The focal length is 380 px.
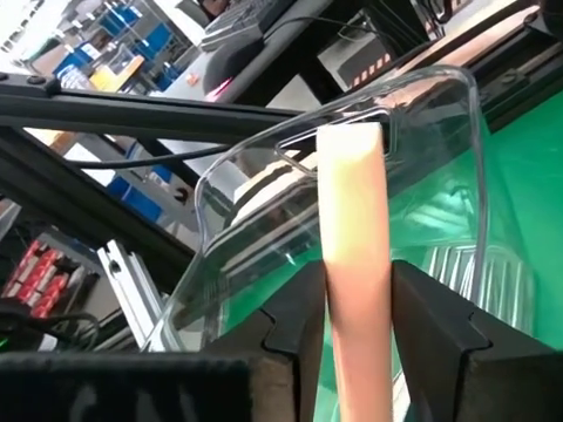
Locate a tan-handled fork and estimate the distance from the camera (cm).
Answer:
[352,211], 9.3 cm

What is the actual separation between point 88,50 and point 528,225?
480.0cm

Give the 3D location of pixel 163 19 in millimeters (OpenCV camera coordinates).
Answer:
(-1321, -2168, 4441)

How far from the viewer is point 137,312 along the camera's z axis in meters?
0.290

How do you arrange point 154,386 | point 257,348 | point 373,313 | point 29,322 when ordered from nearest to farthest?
point 154,386
point 257,348
point 373,313
point 29,322

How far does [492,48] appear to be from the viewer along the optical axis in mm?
280

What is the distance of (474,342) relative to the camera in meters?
0.059

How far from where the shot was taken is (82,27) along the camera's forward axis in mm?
4119

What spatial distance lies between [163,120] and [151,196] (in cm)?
177.0

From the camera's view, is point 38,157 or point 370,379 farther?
point 38,157

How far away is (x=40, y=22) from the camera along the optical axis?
12.506ft

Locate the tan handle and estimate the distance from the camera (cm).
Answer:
(352,293), 9.4 cm

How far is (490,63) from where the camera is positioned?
27.0 cm

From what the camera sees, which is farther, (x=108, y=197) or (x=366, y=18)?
(x=366, y=18)

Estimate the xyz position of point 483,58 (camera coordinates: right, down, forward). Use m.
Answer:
(0.157, -0.119, 0.281)

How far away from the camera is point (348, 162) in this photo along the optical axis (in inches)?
3.61

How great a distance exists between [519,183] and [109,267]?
0.952 ft

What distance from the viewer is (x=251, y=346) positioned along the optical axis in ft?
0.202

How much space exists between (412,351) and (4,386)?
0.072 meters
